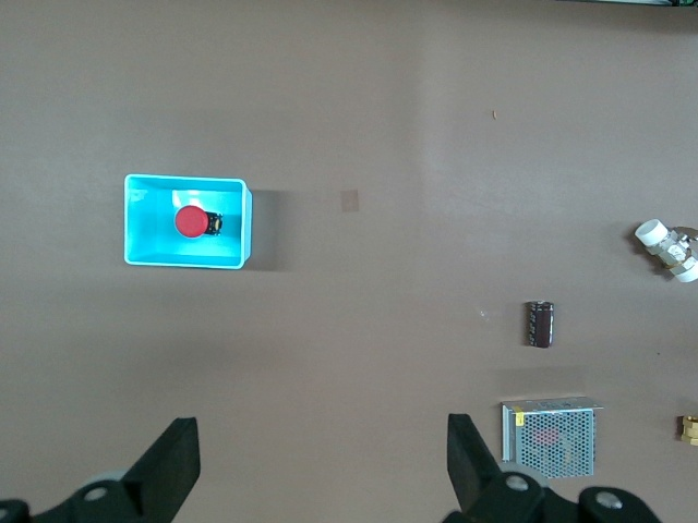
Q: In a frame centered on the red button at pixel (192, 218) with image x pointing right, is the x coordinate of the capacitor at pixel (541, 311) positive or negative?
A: Positive.
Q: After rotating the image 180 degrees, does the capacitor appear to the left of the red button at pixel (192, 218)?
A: Yes.
